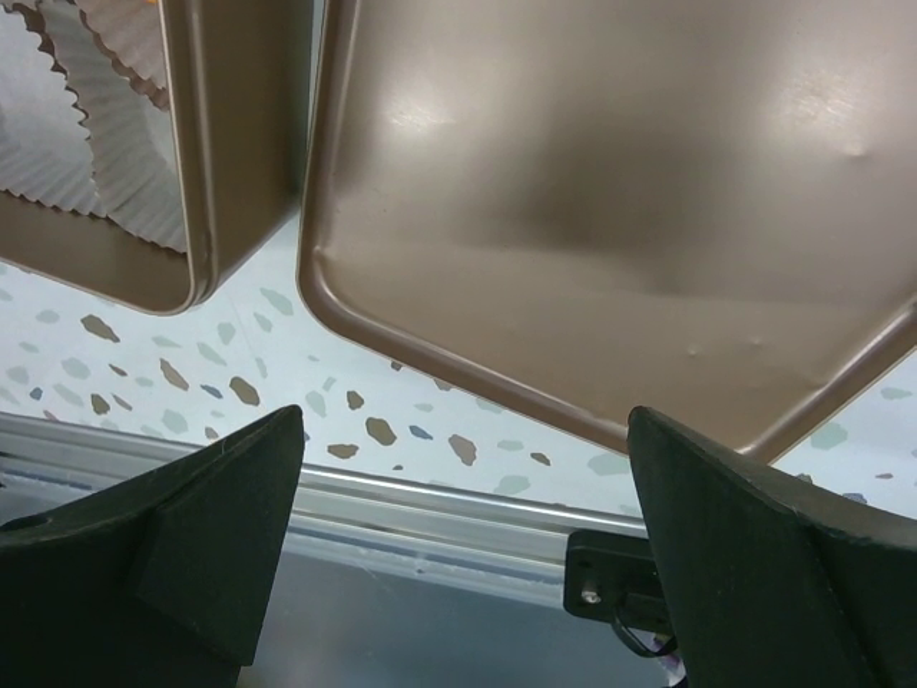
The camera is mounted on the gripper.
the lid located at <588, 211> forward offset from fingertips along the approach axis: 2.4 inches
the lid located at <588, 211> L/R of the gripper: Right
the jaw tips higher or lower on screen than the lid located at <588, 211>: Lower
